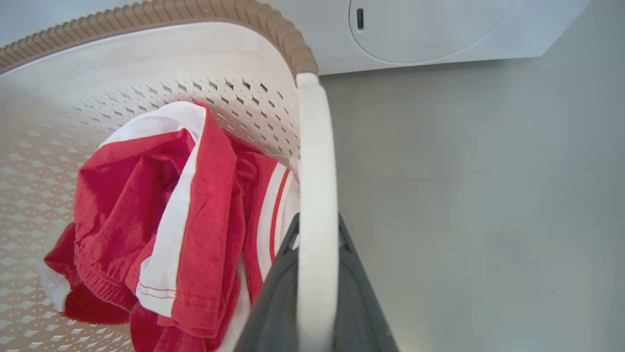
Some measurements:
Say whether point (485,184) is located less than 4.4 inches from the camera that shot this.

No.

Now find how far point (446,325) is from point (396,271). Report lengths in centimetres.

6.0 centimetres.

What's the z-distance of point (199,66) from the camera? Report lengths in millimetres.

151 millimetres.

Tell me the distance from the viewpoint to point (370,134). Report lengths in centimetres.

24.7 centimetres.

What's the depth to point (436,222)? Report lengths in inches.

8.5 inches.

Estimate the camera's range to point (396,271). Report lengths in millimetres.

215 millimetres.

